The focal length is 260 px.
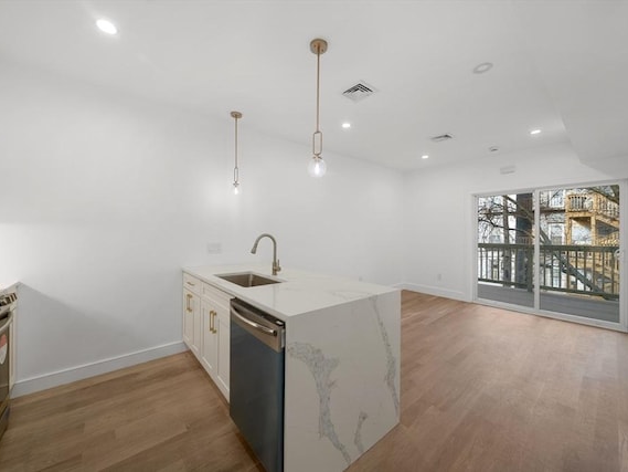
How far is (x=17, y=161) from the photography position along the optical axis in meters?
2.07

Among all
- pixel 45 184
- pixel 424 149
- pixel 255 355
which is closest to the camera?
pixel 255 355

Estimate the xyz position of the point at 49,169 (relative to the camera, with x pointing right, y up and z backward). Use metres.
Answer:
(-2.29, 0.57, -2.19)

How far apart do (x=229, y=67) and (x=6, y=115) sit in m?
1.83

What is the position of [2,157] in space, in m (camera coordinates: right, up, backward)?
(-2.50, 0.63, -2.02)

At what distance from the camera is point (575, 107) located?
2.27 m

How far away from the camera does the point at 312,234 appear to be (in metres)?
4.20

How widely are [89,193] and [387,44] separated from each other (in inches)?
112

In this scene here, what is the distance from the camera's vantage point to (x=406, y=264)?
593 cm

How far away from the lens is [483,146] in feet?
13.9

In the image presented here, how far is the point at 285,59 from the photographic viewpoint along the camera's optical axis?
209 cm

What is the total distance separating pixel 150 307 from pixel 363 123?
128 inches

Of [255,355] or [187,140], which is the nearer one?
[255,355]

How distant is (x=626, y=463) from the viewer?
1584 millimetres

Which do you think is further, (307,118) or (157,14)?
(307,118)

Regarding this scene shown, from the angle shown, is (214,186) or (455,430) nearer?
(455,430)

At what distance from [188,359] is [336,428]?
6.30ft

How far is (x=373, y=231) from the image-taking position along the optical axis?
17.2 ft

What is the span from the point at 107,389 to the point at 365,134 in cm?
400

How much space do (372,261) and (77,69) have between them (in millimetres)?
4782

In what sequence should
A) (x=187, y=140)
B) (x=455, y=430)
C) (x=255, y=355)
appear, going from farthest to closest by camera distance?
(x=187, y=140), (x=455, y=430), (x=255, y=355)

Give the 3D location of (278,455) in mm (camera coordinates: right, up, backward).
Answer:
(-175, -1069, -1273)

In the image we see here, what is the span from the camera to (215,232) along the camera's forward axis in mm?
3116
